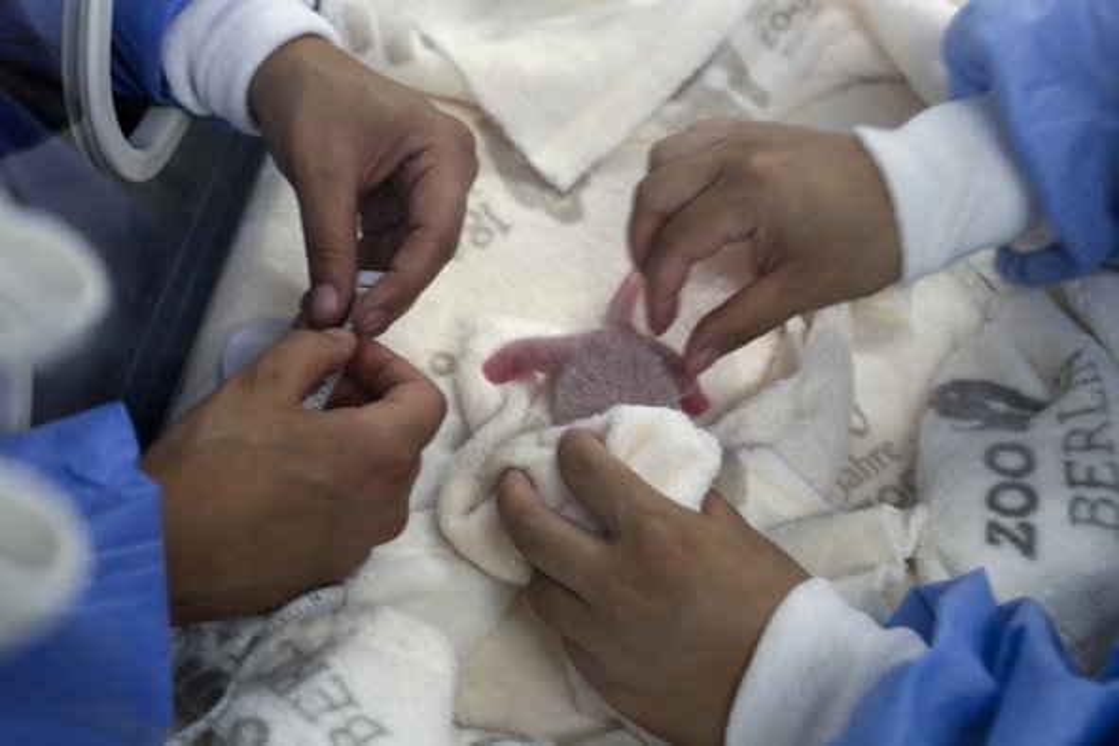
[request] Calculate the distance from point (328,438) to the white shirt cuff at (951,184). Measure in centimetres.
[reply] about 32.2 centimetres
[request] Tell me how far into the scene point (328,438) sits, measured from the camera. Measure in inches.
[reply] about 28.3 inches
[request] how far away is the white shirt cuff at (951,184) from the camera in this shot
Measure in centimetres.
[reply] about 83.9 centimetres
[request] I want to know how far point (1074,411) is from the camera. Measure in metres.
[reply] about 0.834 metres
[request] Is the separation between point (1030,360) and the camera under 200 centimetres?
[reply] yes
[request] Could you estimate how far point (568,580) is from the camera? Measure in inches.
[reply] about 30.2 inches
